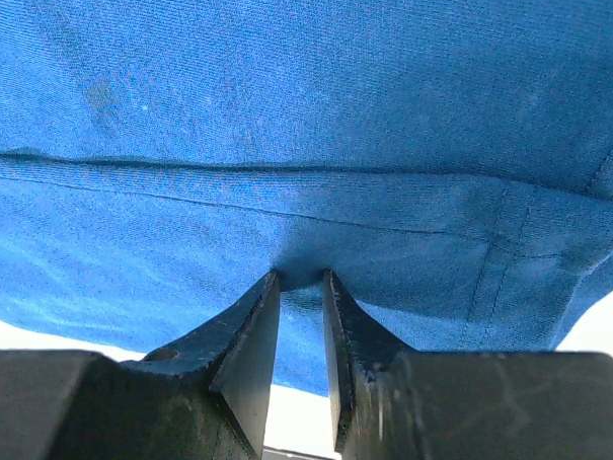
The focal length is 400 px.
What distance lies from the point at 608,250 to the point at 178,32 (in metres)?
0.12

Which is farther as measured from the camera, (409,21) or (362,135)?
(362,135)

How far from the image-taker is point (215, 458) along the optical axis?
0.07 meters

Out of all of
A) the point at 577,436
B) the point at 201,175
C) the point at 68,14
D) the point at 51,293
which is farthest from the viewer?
the point at 51,293

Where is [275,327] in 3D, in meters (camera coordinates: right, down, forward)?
(-0.012, 0.037, 0.149)

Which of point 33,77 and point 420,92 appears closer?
point 420,92

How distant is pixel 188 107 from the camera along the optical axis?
4.40 inches

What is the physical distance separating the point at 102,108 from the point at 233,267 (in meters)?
0.07

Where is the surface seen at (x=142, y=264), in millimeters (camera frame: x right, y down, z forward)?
(-68, 15, 167)

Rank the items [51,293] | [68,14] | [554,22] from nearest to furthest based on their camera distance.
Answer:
[554,22], [68,14], [51,293]

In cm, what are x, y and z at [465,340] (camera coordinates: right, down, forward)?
(5.9, 4.1, 14.5)

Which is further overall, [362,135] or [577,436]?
[362,135]

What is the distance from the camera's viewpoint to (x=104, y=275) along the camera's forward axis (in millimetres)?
180

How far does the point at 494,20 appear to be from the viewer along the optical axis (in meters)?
0.08

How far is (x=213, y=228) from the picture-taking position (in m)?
0.14

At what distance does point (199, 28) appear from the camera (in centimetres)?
9.5

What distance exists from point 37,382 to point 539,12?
97 mm

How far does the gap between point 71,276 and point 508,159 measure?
0.618 ft

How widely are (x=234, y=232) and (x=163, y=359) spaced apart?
70 millimetres

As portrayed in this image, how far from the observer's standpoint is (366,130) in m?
0.10

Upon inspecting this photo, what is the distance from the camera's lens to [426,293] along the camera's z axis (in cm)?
13.4

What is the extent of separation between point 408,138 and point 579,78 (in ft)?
0.12

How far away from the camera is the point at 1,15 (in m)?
0.10
